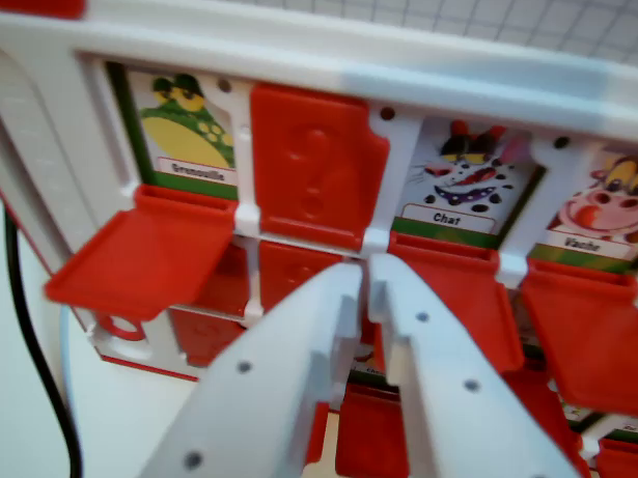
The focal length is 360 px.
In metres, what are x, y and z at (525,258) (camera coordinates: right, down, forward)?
(0.049, 0.005, 0.085)

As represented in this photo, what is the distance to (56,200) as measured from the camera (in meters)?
0.098

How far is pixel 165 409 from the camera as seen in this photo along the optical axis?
0.164m

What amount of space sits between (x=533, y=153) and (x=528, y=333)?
0.061 meters

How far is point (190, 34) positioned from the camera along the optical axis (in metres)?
0.060

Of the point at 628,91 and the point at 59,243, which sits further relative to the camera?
the point at 59,243

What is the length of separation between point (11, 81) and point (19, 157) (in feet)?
0.077

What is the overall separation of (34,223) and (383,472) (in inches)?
5.05

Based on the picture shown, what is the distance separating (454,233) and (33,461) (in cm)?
20.9

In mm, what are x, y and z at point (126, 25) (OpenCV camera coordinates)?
(-33, -37, 61)

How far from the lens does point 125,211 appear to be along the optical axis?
87 millimetres

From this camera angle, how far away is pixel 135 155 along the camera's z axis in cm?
9.0

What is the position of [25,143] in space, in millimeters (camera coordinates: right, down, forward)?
(-70, -23, 86)

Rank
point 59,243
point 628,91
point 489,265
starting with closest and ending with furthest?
point 628,91, point 489,265, point 59,243

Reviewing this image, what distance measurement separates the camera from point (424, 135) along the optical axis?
0.071 m

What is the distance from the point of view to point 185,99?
3.04 inches

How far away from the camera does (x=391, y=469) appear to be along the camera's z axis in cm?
11.5

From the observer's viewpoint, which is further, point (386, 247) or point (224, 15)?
point (386, 247)

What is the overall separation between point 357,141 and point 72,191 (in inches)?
3.00

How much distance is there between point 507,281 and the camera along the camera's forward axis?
0.083 m

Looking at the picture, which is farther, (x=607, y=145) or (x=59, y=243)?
(x=59, y=243)

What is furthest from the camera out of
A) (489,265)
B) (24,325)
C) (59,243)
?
(24,325)

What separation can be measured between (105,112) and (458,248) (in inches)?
3.32
